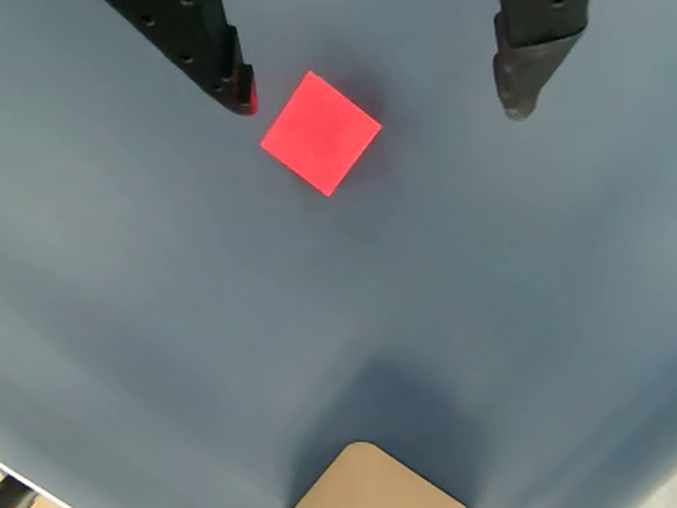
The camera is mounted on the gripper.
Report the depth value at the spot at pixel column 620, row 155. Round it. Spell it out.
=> nineteen centimetres
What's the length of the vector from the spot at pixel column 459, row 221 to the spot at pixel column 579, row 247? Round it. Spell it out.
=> six centimetres
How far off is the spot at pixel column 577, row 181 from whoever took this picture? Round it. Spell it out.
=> twenty centimetres
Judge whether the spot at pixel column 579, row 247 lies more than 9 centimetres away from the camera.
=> yes
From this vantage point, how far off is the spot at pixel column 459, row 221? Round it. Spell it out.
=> twenty-one centimetres
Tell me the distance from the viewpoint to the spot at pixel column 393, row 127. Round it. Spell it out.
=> twenty centimetres
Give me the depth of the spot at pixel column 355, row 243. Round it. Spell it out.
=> twenty-one centimetres
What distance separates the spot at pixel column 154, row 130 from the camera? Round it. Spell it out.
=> twenty-one centimetres
